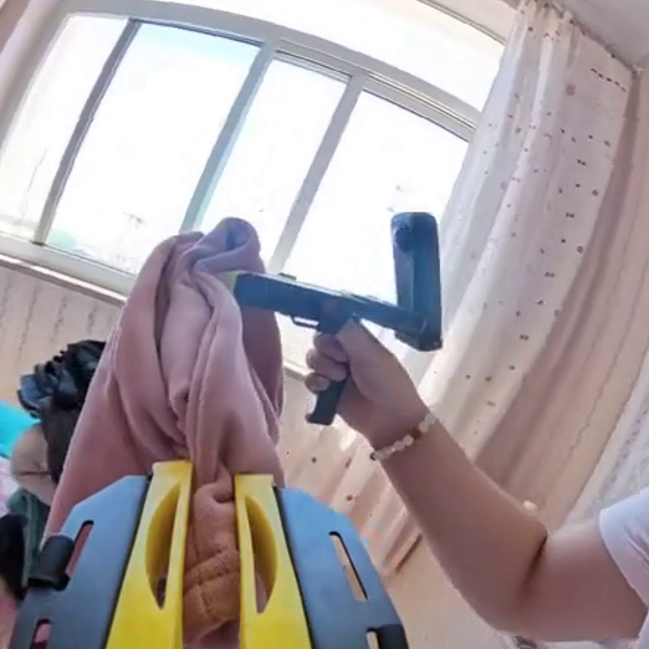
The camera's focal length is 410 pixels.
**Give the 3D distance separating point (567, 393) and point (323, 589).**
150.6 centimetres

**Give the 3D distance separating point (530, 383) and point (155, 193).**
152.1 centimetres

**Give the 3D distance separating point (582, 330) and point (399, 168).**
87.5 centimetres

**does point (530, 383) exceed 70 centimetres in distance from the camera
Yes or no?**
yes

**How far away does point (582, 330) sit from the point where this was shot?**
135.3 centimetres

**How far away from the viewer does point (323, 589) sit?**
7.2 centimetres

